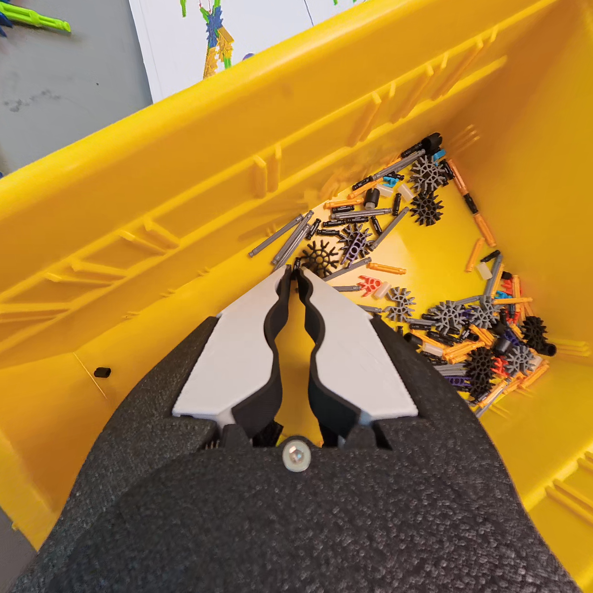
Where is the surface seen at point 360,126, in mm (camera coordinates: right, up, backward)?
(25, 67, -98)

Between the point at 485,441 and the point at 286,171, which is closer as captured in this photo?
the point at 485,441

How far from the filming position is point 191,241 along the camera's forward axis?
0.102 meters

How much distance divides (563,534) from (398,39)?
203mm

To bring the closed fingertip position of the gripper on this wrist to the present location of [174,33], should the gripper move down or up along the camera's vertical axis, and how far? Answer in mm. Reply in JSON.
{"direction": "up", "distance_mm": 124}

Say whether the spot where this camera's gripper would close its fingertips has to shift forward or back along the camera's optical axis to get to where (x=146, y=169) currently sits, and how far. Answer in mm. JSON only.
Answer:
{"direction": "back", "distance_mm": 94}

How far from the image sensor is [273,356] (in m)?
0.079

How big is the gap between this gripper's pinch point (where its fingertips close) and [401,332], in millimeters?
79

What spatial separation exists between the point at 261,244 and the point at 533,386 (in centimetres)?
20.9

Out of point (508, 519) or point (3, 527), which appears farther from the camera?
point (3, 527)

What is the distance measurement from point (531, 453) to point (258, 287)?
0.179m

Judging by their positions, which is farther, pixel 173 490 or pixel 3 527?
pixel 3 527

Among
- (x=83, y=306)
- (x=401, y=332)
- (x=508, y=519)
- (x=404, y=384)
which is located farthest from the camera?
(x=401, y=332)

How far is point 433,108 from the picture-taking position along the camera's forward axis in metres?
0.120

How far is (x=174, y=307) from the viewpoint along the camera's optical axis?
14.6 cm

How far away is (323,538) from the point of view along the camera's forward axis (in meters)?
0.041

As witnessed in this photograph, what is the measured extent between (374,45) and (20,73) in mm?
193

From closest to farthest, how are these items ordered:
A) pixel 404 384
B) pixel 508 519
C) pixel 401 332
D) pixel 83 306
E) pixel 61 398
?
1. pixel 508 519
2. pixel 404 384
3. pixel 83 306
4. pixel 61 398
5. pixel 401 332

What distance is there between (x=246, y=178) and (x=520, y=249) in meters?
0.181

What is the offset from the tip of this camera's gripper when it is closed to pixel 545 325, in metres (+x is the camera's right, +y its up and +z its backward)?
(0.175, -0.034, -0.022)

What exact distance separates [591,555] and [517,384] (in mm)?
92

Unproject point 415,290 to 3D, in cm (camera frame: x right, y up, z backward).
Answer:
(8.0, 0.4, -16.7)

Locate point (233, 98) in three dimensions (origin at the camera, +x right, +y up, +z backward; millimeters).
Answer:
(-14, 44, -55)

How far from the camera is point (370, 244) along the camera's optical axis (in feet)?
0.521

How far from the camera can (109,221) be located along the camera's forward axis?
0.221 ft

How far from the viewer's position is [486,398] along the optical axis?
0.551 ft

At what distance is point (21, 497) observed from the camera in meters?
0.094
